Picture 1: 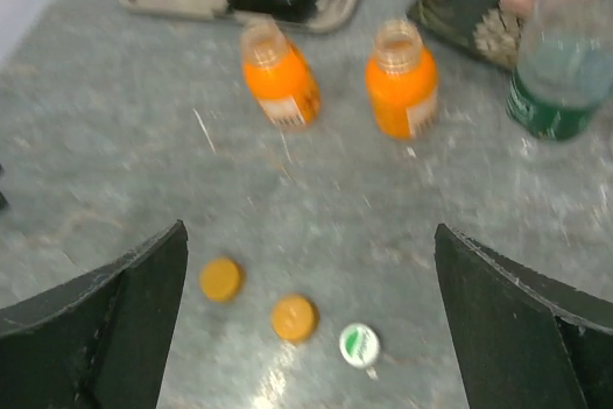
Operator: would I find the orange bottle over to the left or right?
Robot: right
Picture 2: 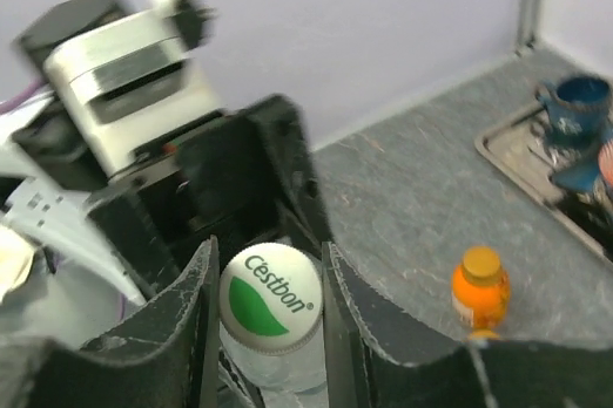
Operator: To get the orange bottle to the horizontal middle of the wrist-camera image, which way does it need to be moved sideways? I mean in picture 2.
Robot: left
